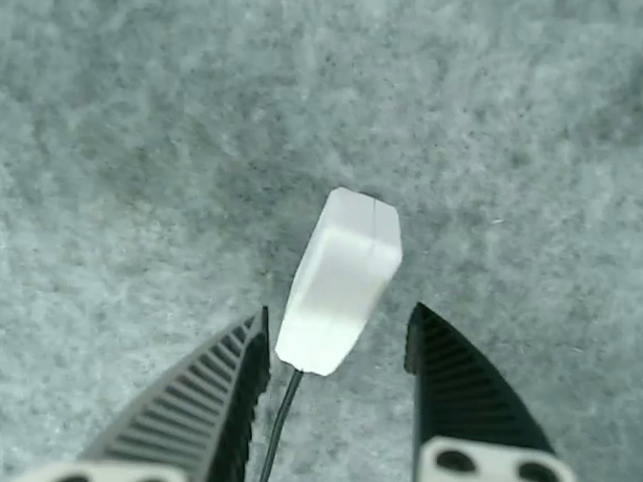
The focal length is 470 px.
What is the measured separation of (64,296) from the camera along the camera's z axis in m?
0.172

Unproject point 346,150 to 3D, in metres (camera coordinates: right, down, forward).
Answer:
(0.008, -0.028, 0.149)

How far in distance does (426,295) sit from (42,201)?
5.30 inches

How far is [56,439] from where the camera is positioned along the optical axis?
0.634ft

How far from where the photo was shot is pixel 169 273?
16.6cm

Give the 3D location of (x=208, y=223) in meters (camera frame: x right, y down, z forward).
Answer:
(-0.038, -0.006, 0.159)

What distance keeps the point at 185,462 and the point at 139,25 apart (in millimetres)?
123

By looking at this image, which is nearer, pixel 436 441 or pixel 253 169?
pixel 436 441

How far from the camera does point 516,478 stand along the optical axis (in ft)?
0.233

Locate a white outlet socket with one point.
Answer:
[346, 251]

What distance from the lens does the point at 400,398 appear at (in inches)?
6.97

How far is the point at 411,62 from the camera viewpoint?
0.140 meters

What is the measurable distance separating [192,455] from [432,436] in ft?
0.132

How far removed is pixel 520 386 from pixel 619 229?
2.52 inches

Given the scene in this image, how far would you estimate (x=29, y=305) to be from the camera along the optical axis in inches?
6.84

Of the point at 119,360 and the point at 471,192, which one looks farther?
the point at 119,360

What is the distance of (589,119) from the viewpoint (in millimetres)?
142
